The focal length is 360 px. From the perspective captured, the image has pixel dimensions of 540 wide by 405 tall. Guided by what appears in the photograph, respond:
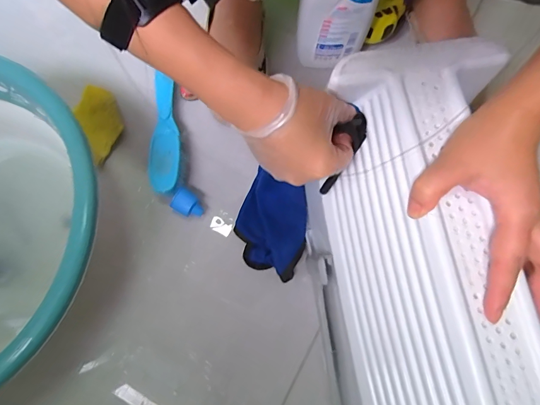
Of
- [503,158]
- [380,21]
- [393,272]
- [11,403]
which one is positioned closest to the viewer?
[503,158]

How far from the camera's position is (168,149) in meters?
0.45

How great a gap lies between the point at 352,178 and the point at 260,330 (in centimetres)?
21.8

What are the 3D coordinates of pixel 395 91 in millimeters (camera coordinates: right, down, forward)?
(105, -94, 310)

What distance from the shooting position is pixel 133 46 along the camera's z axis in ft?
0.82

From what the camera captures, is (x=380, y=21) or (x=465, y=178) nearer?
(x=465, y=178)

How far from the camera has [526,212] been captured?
0.26m

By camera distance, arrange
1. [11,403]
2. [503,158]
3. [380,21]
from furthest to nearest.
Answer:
[380,21] → [11,403] → [503,158]

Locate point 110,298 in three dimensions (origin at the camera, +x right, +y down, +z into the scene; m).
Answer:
(-0.200, 0.120, 0.429)

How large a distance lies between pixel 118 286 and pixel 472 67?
441mm

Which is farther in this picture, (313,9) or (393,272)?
(313,9)

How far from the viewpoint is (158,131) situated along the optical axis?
457 mm

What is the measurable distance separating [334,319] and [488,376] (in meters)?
0.16

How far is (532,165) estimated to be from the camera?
0.27m

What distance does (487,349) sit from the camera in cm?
26.1

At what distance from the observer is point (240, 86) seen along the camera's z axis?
0.843 ft

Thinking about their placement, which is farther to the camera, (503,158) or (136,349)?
(136,349)

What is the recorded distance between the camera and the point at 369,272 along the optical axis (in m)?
0.33

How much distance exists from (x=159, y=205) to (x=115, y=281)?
11.1cm

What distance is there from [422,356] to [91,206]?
0.31 m

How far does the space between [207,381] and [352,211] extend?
0.26 metres

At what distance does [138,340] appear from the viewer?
0.41 m

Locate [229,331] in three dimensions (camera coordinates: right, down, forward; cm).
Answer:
(-5.1, 15.7, 43.1)
